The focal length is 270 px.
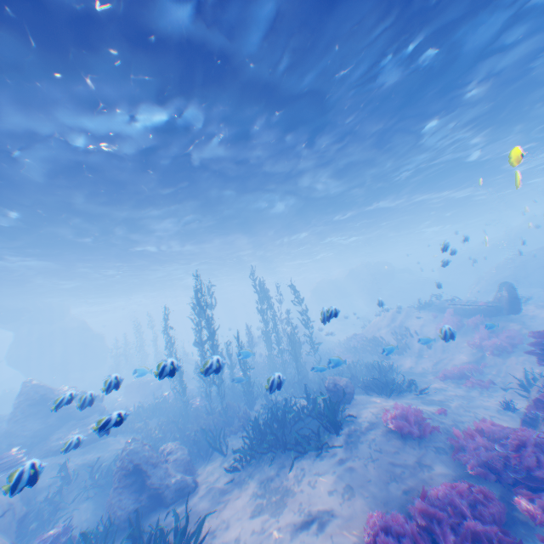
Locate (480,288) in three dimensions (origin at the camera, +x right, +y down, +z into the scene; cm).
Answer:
(2170, 172, 2828)

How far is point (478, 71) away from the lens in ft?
34.1

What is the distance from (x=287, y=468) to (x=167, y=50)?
12444 millimetres

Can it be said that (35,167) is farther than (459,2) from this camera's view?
Yes

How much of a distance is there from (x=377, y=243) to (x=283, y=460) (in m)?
42.9

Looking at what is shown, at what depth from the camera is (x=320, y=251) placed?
41531 millimetres

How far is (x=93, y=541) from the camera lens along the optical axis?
322 inches

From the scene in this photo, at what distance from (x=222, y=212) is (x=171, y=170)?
630cm

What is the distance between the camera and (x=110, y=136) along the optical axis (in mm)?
9570

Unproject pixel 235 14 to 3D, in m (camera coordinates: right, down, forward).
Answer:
(-0.89, -6.24, 6.58)

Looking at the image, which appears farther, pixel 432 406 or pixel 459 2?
pixel 432 406

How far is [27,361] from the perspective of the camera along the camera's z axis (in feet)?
110

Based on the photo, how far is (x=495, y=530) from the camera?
207 inches

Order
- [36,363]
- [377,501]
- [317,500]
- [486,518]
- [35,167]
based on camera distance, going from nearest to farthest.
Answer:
[486,518] < [377,501] < [317,500] < [35,167] < [36,363]

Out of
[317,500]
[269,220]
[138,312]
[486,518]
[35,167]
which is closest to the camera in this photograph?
[486,518]

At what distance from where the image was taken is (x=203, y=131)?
10.3m

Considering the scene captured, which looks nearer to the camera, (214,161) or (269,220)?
(214,161)

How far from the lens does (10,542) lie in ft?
27.4

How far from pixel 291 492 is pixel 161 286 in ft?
126

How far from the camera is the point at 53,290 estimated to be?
96.6 feet

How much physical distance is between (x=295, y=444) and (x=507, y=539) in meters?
5.59

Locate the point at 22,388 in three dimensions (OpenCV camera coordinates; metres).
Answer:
(-14.75, 6.91, 16.08)

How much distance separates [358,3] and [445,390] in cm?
1476
